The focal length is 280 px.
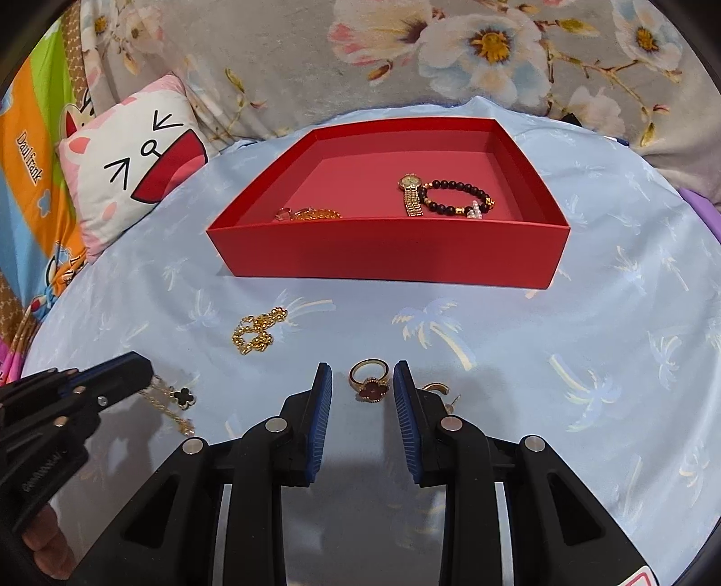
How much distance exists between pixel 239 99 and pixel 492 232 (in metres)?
0.585

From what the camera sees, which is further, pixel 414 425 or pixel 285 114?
pixel 285 114

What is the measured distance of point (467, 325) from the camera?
0.149 meters

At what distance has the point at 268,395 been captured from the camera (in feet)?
0.459

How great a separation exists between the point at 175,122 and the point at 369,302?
0.585 m

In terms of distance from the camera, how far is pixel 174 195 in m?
0.420

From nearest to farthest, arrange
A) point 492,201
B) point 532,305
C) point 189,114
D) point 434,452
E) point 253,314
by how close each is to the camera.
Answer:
point 434,452 < point 532,305 < point 253,314 < point 492,201 < point 189,114

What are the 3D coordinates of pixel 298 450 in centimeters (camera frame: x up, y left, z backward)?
(-4.2, 1.8, -7.0)

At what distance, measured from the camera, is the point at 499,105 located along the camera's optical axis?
1.129 feet

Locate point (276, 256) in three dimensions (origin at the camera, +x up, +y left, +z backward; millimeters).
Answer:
(32, 59, -184)

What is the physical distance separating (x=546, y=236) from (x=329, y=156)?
1.031 ft

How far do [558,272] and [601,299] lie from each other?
0.038 meters

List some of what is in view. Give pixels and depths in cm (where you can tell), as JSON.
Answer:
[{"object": "gold hoop earring", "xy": [434, 387]}, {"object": "gold watch", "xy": [409, 192], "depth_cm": 24.5}, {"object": "red box", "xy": [387, 253], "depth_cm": 16.3}, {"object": "gold bead chain", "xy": [259, 334]}, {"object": "black bead bracelet", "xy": [454, 196]}, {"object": "cat-face pillow", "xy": [130, 167]}]

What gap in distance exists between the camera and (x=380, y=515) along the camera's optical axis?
92 mm

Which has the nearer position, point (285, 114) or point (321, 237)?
point (321, 237)

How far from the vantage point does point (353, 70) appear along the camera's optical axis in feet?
1.181

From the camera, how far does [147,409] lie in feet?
0.460

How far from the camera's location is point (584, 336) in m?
0.125
